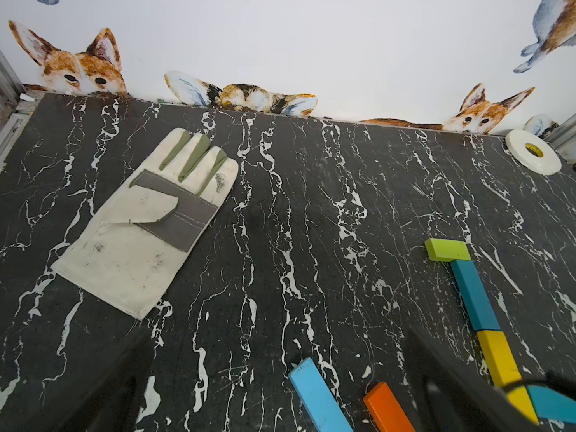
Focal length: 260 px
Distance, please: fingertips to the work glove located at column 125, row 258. 11.4 inches
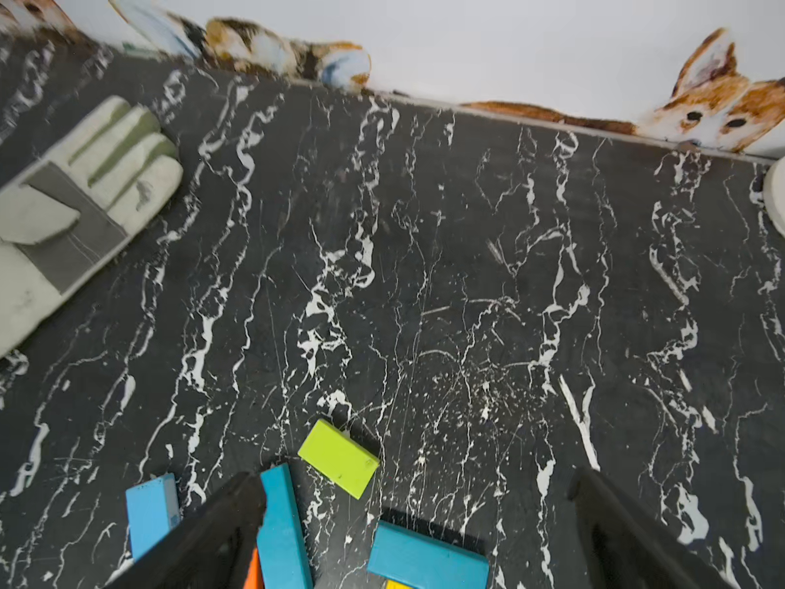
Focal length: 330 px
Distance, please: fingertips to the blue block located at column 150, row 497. 10.9 inches
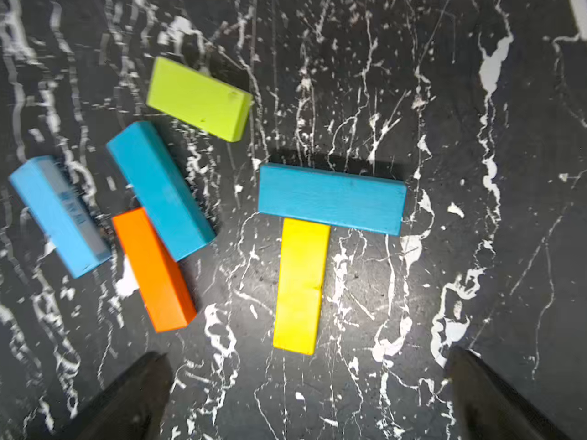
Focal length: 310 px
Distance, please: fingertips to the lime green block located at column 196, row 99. 6.2 inches
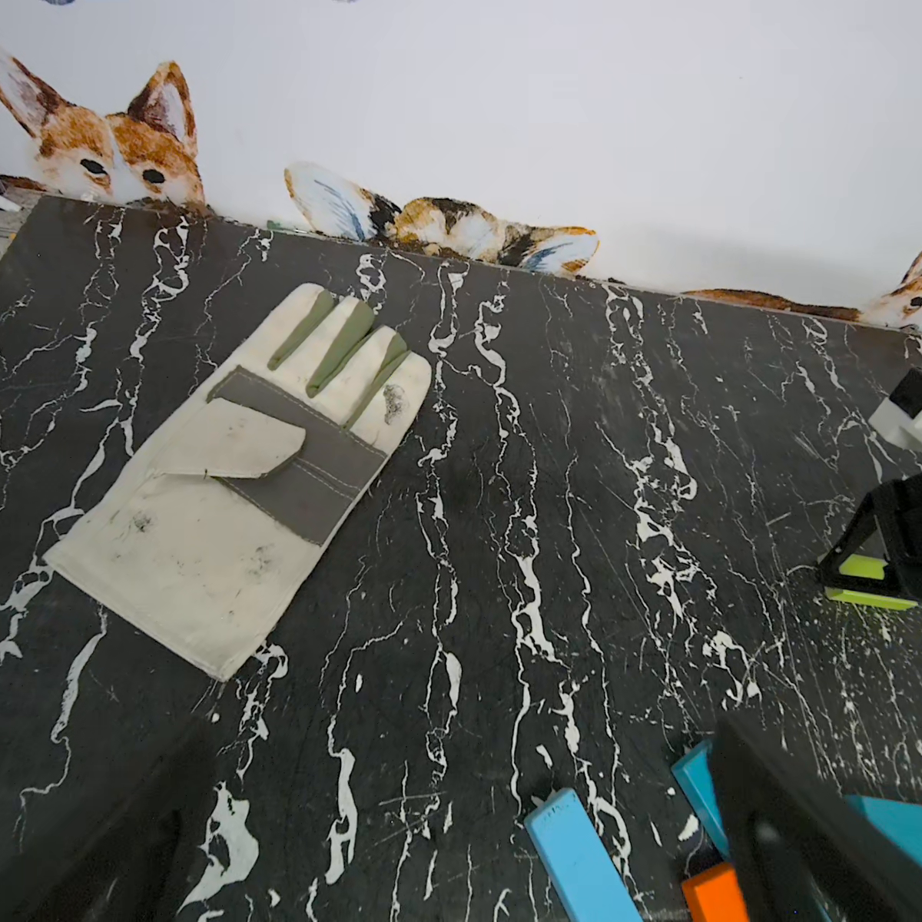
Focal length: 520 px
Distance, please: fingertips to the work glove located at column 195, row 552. 10.1 inches
